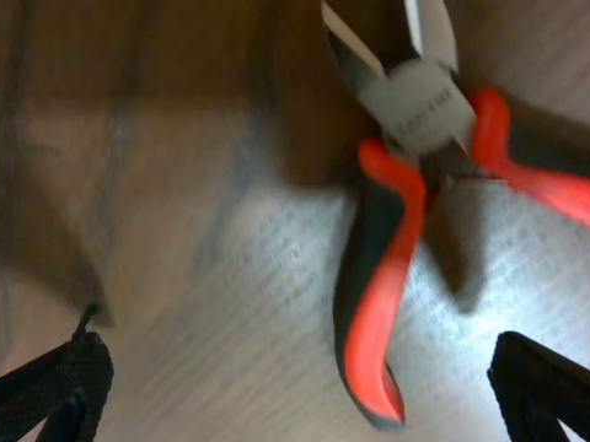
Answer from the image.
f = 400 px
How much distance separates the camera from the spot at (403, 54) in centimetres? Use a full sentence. Looking through the camera, the spot at (403, 54) is about 6.8 centimetres away.
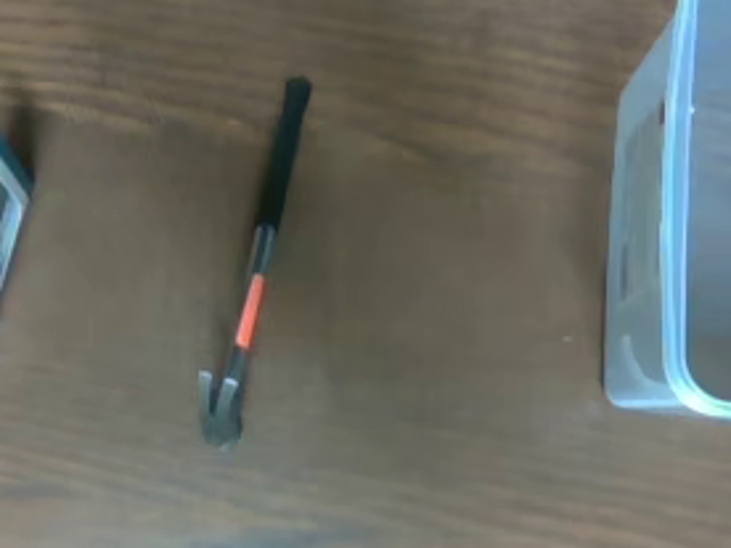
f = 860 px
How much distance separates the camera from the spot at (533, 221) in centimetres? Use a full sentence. Looking through the camera, the spot at (533, 221) is about 44.1 centimetres away.
